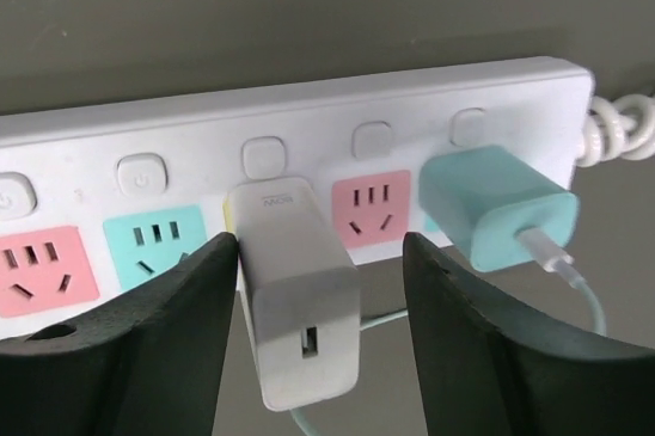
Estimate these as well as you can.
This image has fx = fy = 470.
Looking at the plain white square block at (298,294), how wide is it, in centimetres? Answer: 3.2 centimetres
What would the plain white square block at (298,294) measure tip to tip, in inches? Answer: 2.9 inches
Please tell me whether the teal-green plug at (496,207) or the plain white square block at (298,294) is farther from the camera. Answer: the teal-green plug
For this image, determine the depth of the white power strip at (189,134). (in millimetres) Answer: 158 millimetres
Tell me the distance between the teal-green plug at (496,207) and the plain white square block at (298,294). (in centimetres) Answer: 7.5 centimetres
